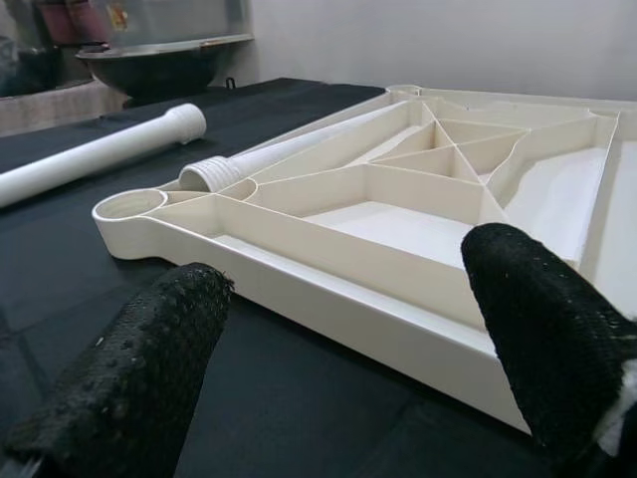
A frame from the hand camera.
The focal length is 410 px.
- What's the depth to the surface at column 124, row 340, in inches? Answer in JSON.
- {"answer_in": 2.6}
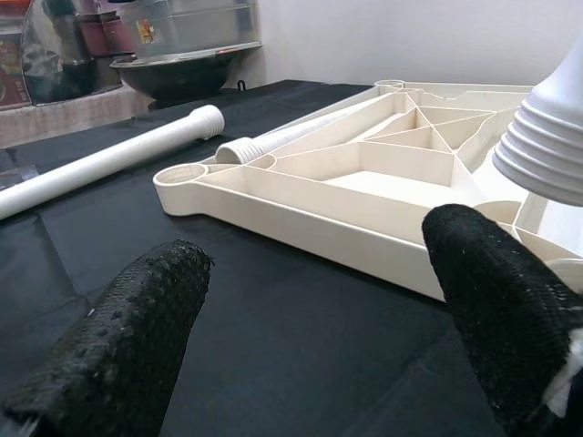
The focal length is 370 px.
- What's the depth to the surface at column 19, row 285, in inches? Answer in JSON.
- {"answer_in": 11.3}
